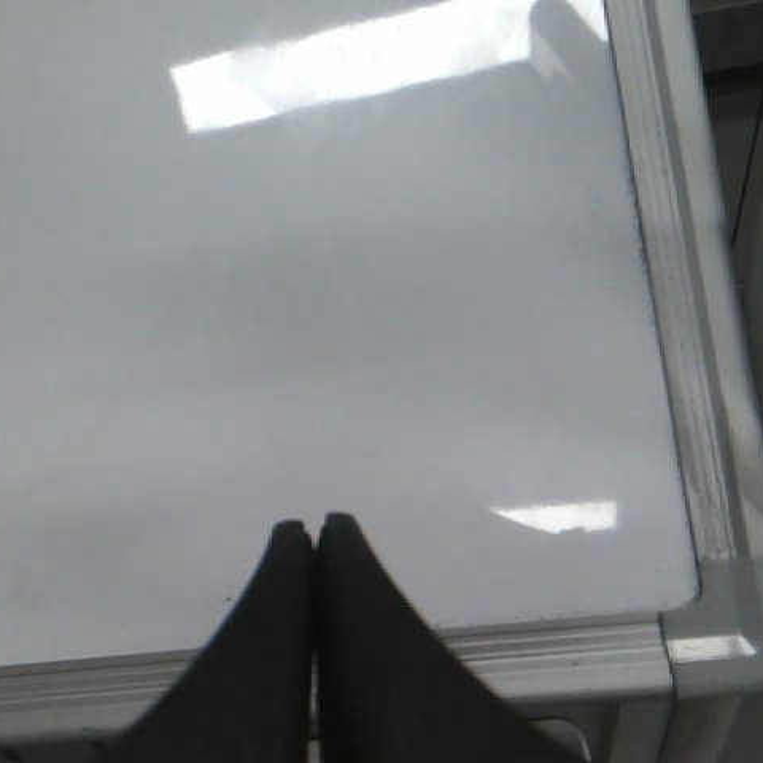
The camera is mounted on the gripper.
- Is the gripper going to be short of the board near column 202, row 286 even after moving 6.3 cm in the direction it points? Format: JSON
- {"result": true}
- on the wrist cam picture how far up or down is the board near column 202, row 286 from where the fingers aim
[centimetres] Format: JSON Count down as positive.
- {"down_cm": -1.5}
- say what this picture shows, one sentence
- A close view of a glossy whiteboard with a grey frame, with two dark gripper fingers at the bottom of the shot.
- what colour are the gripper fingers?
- dark grey, nearly black
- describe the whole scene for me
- A blank, shiny white panel in a ridged grey frame fills most of the view, with bright light reflections near its top and lower right. Two dark tapered gripper fingers, held close together, poke up from the bottom edge. A strip of dark background shows past the frame on the right.
